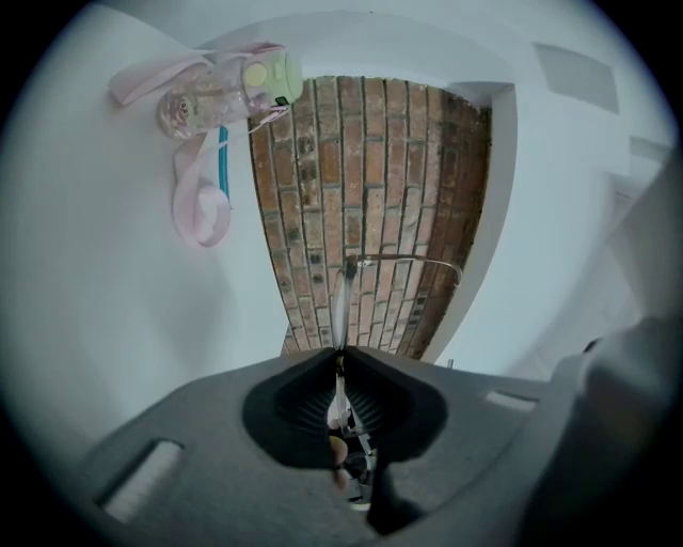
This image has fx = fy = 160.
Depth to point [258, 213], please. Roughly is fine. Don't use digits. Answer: Forty-one centimetres
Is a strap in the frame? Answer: Yes
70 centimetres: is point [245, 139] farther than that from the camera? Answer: No
